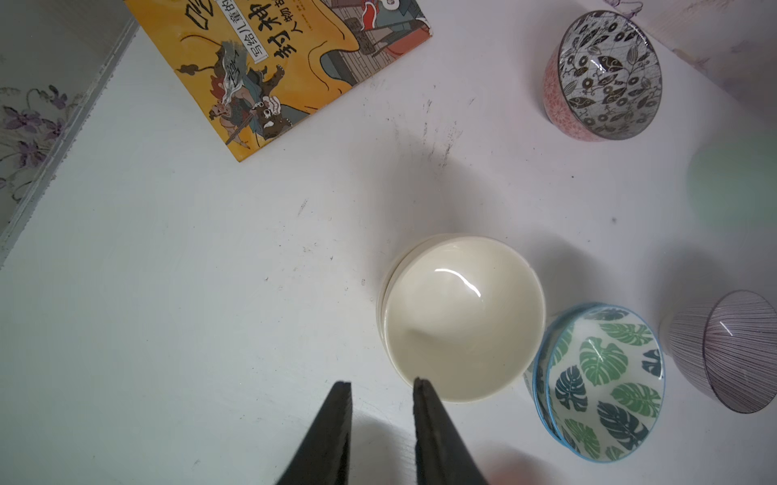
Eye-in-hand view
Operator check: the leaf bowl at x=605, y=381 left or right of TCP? right
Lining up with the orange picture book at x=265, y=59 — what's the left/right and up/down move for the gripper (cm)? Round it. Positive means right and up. (-11, 11)
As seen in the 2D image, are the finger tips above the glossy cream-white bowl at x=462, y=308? No.
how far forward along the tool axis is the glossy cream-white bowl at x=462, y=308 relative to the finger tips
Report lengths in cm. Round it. 13
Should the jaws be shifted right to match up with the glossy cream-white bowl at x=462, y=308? Yes.
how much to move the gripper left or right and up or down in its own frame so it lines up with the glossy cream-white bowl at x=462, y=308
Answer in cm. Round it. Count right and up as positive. (7, -7)
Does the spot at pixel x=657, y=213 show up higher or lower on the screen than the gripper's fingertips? Higher.
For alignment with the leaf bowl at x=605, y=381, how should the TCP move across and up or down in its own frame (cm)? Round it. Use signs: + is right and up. (22, -15)
